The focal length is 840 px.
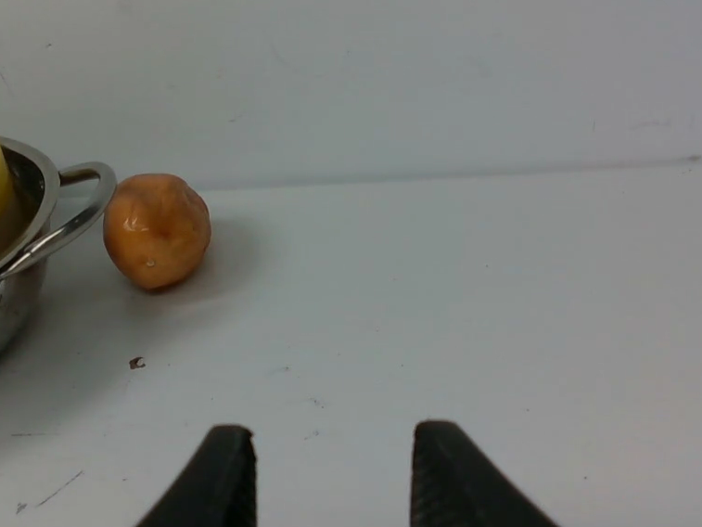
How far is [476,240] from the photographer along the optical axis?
49.8 centimetres

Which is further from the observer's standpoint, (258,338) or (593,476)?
(258,338)

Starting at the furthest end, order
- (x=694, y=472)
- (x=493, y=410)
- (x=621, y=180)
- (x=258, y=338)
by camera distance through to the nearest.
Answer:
(x=621, y=180), (x=258, y=338), (x=493, y=410), (x=694, y=472)

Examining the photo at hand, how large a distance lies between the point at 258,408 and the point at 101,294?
0.147 meters

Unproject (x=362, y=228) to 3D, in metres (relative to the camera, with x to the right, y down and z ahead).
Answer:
(0.007, -0.022, 0.522)

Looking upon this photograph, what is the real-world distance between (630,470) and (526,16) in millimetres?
290

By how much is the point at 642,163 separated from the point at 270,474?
34.7 centimetres

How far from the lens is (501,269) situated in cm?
47.0

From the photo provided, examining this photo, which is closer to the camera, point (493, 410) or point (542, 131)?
point (493, 410)

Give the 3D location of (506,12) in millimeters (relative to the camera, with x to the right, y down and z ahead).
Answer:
(93, -151, 514)

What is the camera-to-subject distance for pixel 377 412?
378 mm

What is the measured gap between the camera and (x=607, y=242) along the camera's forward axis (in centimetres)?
48.8

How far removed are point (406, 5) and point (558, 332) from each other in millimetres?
224

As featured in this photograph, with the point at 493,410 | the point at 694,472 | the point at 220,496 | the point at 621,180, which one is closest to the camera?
the point at 220,496

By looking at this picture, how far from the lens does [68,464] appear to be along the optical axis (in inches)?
14.26

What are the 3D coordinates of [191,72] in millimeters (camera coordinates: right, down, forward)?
(-104, -124, 545)

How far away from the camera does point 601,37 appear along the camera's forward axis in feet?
1.708

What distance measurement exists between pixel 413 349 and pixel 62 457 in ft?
0.561

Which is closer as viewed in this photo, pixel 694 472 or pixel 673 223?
pixel 694 472

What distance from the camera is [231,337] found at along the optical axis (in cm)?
43.4

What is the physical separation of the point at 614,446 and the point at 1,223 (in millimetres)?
301

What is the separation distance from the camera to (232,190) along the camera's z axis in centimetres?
58.3

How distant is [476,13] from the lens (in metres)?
0.515
